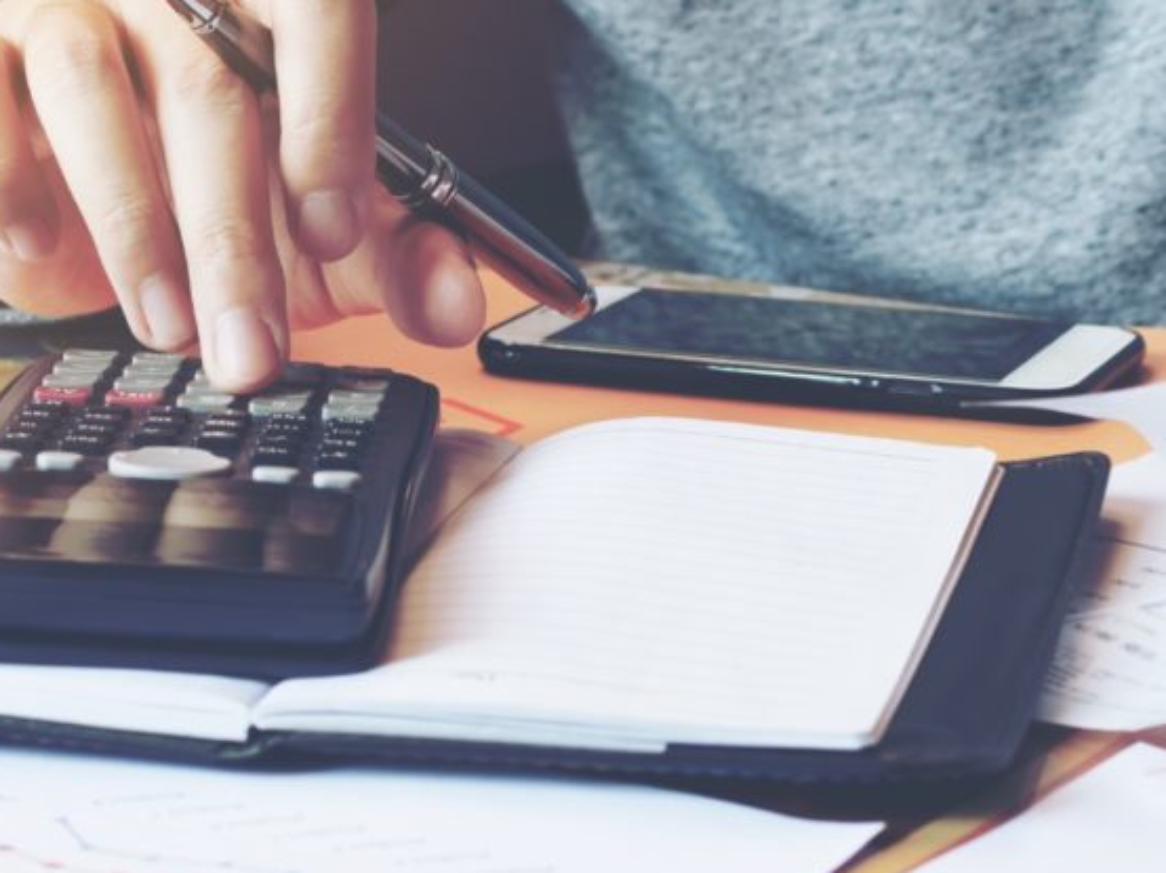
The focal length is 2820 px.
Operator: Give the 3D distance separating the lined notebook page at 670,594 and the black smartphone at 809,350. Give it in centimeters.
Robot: 16.5 cm
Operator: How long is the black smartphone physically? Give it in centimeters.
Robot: 14.6 cm
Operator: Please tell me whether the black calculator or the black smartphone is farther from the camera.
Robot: The black smartphone
